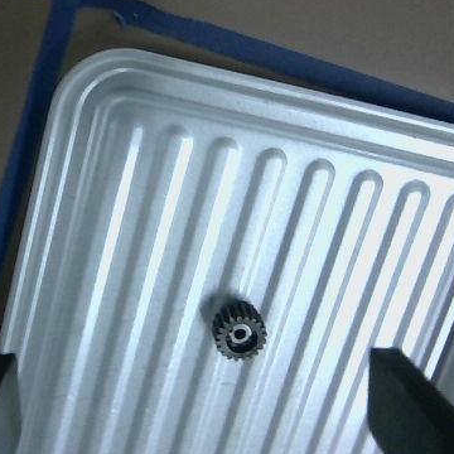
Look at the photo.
Counting only the direction the gripper points, the small gear is ahead of the jaw tips by eight centimetres.
For the fingers to line up with the small gear, the hand should shift three centimetres right.
